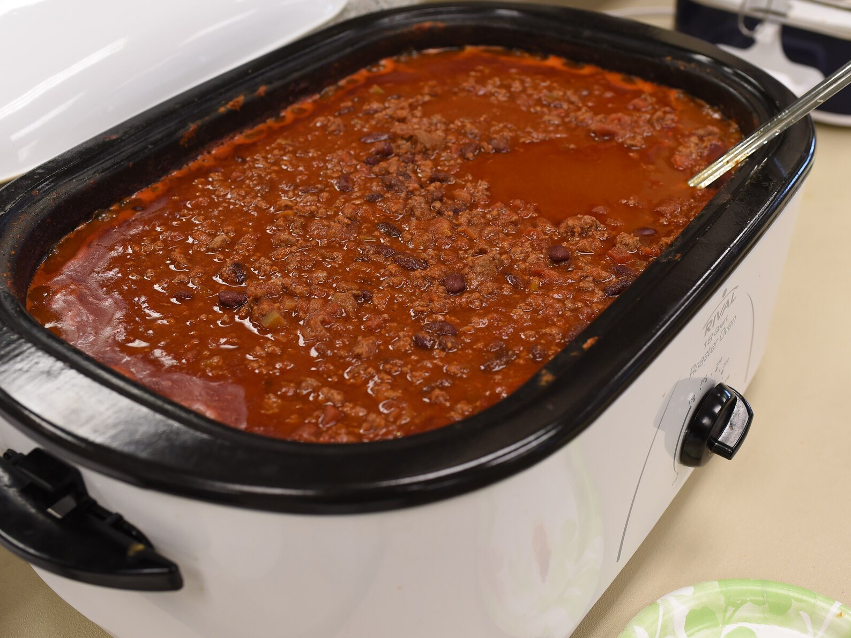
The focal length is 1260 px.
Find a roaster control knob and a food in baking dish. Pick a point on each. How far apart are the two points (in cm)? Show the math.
Roaster control knob: pixel (716, 426), depth ≈ 65.1 cm
Food in baking dish: pixel (386, 245), depth ≈ 71.5 cm
Offset in the image plane ≈ 20.0 cm
Depth offset = 71.5 - 65.1 = 6.4 cm
Total distance = sqrt(offset in the image plane^2 + depth offset^2) = sqrt(20.0^2 + 6.4^2) = 21.0 cm
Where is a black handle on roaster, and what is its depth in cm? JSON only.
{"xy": [55, 519], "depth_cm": 54.2}
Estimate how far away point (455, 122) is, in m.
0.833
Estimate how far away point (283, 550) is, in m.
0.528
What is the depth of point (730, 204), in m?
0.657
